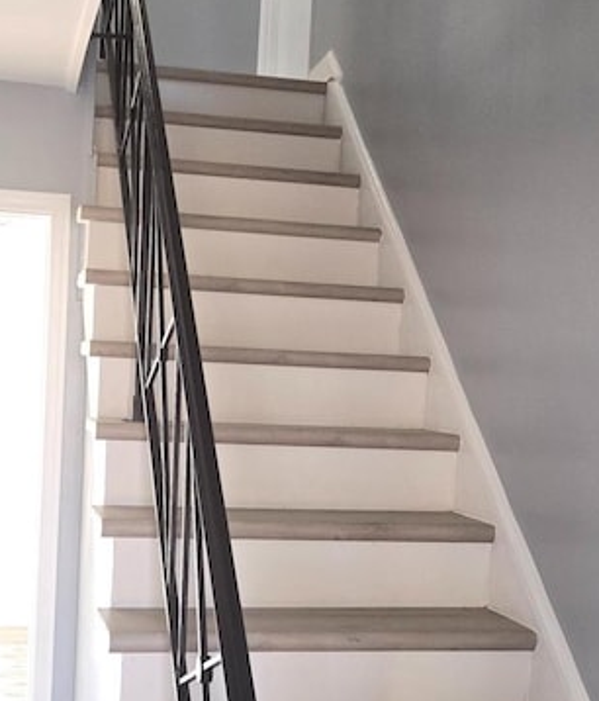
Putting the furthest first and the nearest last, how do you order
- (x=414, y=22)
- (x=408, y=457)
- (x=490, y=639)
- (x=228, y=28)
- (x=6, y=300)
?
(x=6, y=300) > (x=228, y=28) > (x=414, y=22) > (x=408, y=457) > (x=490, y=639)

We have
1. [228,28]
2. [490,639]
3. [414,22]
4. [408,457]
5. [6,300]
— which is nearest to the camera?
[490,639]

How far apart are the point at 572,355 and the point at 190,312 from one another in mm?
909

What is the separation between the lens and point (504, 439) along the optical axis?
2.78 meters

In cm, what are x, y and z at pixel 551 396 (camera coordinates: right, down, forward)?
(58, 11, 258)

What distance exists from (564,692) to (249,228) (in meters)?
1.71

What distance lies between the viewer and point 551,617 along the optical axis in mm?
2484

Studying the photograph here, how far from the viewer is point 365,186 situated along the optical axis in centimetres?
377

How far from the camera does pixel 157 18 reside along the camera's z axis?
5068mm

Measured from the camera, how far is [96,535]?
2.61m

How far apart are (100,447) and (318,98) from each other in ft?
6.74

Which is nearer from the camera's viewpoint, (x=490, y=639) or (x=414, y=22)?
(x=490, y=639)

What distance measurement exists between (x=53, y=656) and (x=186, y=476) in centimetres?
163

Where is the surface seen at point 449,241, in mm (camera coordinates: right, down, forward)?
(418, -301, 3161)

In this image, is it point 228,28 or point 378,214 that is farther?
point 228,28

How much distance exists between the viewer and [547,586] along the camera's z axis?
2.53 m

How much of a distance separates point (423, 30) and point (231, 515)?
1.66 meters

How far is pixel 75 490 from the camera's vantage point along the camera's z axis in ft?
11.1

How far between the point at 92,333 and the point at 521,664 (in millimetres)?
1457

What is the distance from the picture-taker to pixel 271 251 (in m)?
3.47

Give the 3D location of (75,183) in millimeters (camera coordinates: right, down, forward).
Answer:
(-716, -530, 3433)

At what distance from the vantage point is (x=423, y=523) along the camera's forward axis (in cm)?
276

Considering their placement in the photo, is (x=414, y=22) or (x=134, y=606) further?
(x=414, y=22)
